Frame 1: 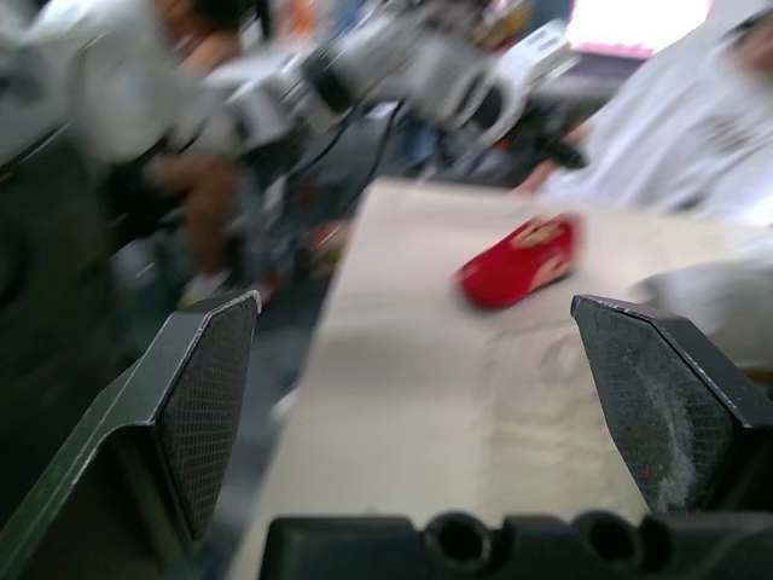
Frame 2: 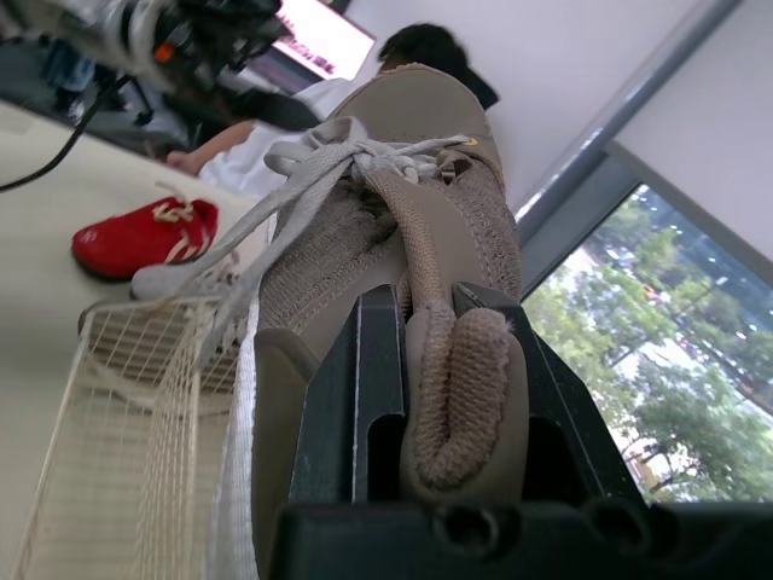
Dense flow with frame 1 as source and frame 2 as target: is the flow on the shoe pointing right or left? left
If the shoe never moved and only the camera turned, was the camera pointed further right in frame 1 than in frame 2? no
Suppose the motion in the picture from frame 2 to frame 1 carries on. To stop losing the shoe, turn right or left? right
